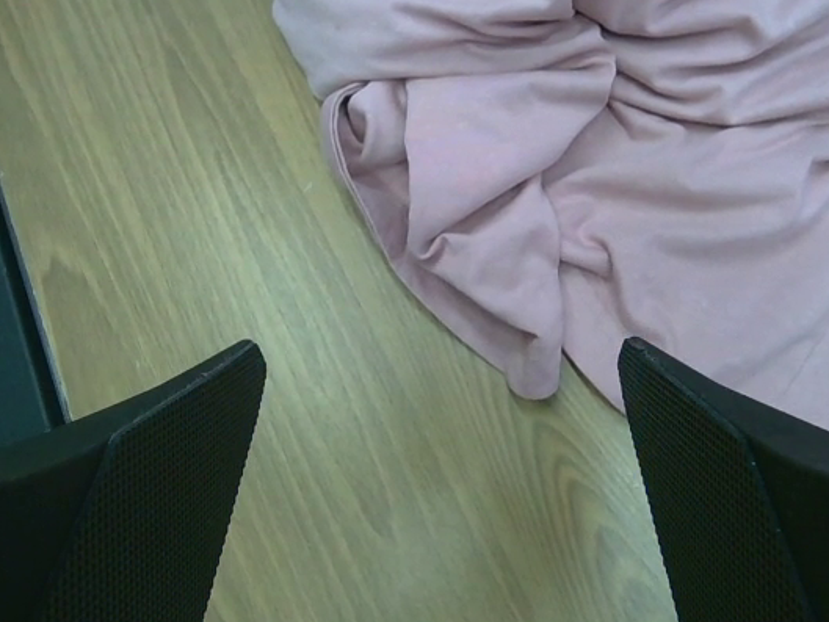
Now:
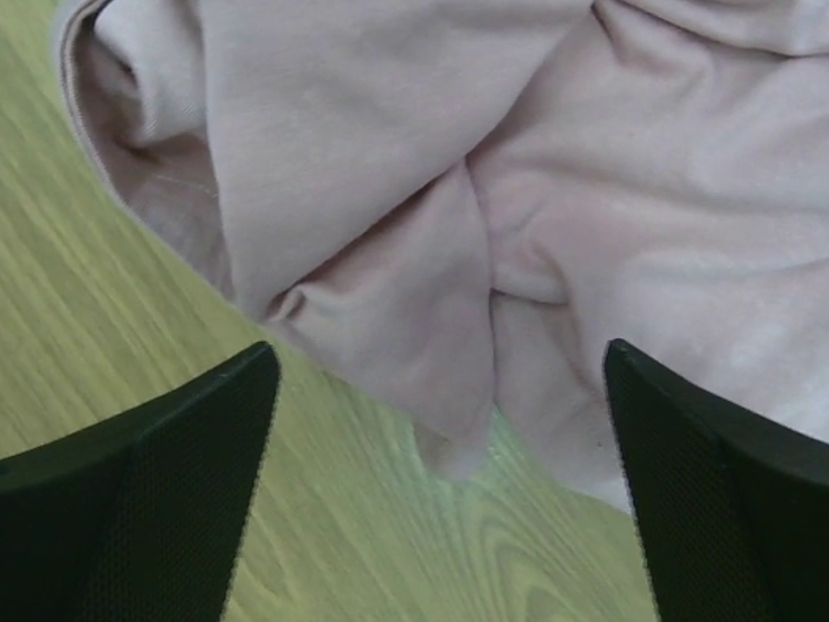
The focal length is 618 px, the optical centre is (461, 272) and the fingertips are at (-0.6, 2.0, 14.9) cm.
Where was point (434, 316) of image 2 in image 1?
[524, 264]
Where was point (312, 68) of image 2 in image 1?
[464, 112]
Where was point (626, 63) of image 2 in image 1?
[633, 137]
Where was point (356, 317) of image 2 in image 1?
[478, 248]
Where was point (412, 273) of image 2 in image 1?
[512, 227]
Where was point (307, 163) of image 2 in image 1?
[459, 159]
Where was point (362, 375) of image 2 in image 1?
[479, 289]
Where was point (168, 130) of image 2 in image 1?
[377, 154]
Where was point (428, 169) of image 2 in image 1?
[524, 169]
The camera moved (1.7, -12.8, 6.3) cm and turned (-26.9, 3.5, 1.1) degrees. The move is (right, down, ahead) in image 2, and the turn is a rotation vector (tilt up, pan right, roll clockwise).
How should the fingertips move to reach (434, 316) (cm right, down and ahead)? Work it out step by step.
In image 1: (524, 264)
Lens distortion: small
With the camera's turn undone = (524, 264) rotated by (26.9, -3.5, -1.1) degrees = (488, -52)
Parallax in y = -52 - 316 = -368 px
Pixels from centre = -52 - 272 = -324 px
Depth = (focal length * move down - pixels from centre * move ahead) / parallax = (618 * (-12.8) - (-324) * 6.3) / (-368) = (-7910.4 - (-2041.2)) / (-368) = -5869.2 / (-368) = 15.9 cm
Right of the camera = (x - centre x) * depth / focal length = (434 - 461) * 15.9 / 618 = -0.7 cm
Down from the camera = (y - centre y) * depth / focal length = (316 - 272) * 15.9 / 618 = 1.1 cm
From the fingertips = (right, down, depth) - fingertips = (-0.7, 1.1, 15.9) - (-0.6, 2.0, 14.9) = (-0.1, -0.9, 1.0) cm
Between the fingers? maybe
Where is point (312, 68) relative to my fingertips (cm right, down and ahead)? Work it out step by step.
In image 1: (464, 112)
Lens distortion: small
With the camera's turn undone = (464, 112) rotated by (26.9, -3.5, -1.1) degrees = (413, -274)
Parallax in y = -274 - 68 = -342 px
Pixels from centre = -274 - 272 = -546 px
Depth = (focal length * move down - pixels from centre * move ahead) / parallax = (618 * (-12.8) - (-546) * 6.3) / (-342) = (-7910.4 - (-3439.8)) / (-342) = -4470.6 / (-342) = 13.1 cm
Right of the camera = (x - centre x) * depth / focal length = (312 - 461) * 13.1 / 618 = -3.2 cm
Down from the camera = (y - centre y) * depth / focal length = (68 - 272) * 13.1 / 618 = -4.3 cm
From the fingertips = (right, down, depth) - fingertips = (-3.2, -4.3, 13.1) - (-0.6, 2.0, 14.9) = (-2.6, -6.3, -1.8) cm
Between the fingers? no
